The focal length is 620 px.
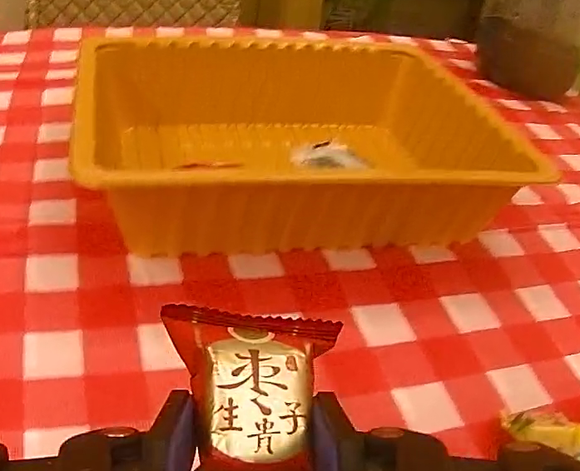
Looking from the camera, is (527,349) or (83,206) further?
(83,206)

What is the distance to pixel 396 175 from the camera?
1.030 ft

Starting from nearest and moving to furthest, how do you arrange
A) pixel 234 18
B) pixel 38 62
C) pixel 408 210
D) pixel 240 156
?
1. pixel 408 210
2. pixel 240 156
3. pixel 38 62
4. pixel 234 18

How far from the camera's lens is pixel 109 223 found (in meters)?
0.35

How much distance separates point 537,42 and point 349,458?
0.61 m

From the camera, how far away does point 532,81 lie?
2.063 feet

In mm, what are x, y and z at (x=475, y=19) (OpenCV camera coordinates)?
(504, -582, 1558)

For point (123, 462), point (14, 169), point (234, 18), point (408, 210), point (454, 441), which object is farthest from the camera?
point (234, 18)

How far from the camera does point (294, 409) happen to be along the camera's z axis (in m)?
0.14

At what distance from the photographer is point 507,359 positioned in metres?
0.31

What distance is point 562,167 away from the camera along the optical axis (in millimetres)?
519

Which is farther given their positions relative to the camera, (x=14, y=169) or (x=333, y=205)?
(x=14, y=169)

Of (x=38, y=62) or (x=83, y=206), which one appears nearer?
(x=83, y=206)

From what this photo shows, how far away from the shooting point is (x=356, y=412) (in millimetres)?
273

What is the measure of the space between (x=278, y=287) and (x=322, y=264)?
0.04 meters

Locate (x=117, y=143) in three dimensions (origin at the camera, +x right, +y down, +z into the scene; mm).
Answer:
(-117, -63, 409)

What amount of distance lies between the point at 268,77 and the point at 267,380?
0.36m

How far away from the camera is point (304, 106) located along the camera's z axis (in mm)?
489

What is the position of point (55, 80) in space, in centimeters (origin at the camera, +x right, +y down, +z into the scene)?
(-20.3, -13.7, 50.5)

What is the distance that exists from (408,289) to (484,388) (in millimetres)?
76

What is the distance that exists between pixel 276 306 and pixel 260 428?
183 millimetres

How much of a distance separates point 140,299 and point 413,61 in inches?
12.08

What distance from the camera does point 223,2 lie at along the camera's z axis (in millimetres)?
1205
